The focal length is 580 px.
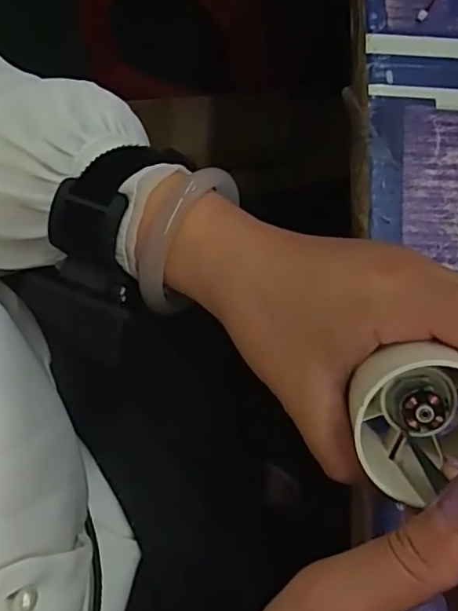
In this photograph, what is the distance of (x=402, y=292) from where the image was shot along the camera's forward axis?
0.197m

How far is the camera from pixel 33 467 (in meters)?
0.227

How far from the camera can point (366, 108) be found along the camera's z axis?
0.310m

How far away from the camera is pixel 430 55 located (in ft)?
1.031

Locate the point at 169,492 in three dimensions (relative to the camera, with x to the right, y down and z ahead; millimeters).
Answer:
(-31, 95, 310)

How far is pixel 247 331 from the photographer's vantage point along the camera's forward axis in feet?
0.731

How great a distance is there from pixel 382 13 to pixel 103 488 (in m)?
0.299

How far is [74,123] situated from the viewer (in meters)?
0.267

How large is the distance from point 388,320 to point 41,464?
14.1 centimetres

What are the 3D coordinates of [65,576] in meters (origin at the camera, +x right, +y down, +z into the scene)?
(-0.062, 0.101, 0.232)

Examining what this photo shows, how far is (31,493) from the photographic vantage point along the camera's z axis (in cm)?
22.4

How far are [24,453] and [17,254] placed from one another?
0.359 feet

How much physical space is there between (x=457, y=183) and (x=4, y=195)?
22.8 centimetres

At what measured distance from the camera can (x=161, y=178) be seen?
0.250 m

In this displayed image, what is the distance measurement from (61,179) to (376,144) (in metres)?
0.165

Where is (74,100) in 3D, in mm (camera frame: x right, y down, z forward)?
(-74, -99, 275)

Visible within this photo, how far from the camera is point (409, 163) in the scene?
304 mm

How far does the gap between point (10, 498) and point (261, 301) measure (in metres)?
0.114
